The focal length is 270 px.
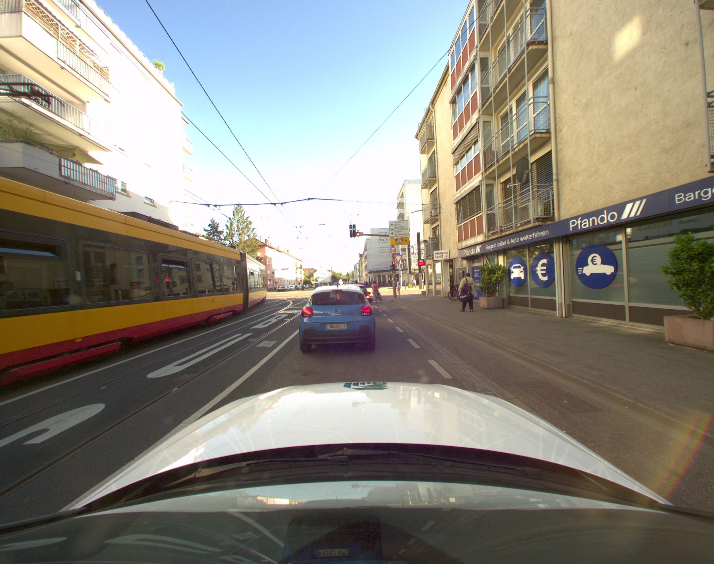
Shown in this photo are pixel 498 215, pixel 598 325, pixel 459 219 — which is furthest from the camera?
pixel 459 219

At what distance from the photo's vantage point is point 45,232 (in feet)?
14.7

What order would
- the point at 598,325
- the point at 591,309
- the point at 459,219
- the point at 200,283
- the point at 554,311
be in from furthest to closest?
the point at 459,219, the point at 200,283, the point at 554,311, the point at 591,309, the point at 598,325

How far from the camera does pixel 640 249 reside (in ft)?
20.3

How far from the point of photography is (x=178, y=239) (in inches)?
324

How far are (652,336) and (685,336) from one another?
0.91 metres

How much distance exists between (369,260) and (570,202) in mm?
66598

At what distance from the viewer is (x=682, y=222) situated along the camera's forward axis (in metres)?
6.97

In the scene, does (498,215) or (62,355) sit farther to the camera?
(498,215)

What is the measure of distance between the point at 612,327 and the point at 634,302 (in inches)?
29.3

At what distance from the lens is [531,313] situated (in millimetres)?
9282

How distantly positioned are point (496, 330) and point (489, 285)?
4676 millimetres

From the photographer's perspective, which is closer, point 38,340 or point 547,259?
point 38,340

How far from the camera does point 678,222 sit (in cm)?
701

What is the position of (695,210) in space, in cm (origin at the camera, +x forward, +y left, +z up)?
(548, -686, 142)

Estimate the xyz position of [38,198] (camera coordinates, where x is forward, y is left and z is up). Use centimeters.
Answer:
(445, 539, 134)

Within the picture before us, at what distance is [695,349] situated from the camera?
14.5ft

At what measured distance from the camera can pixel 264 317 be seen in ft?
40.9

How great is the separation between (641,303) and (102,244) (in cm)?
1194

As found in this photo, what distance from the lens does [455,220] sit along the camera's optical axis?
14.6m

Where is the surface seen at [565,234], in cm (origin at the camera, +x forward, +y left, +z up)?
(796, -607, 134)

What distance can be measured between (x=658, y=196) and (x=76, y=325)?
11.3 metres

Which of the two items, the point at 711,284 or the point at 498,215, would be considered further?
the point at 498,215
